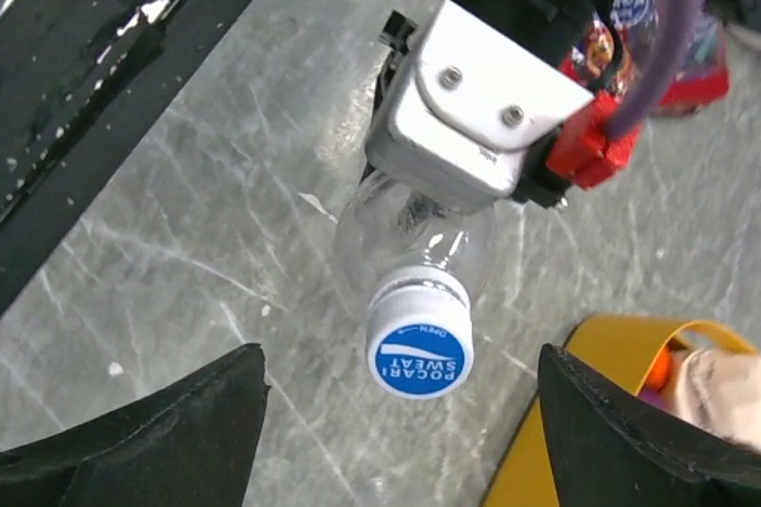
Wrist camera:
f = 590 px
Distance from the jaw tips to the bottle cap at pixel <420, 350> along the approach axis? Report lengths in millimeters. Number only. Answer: 7
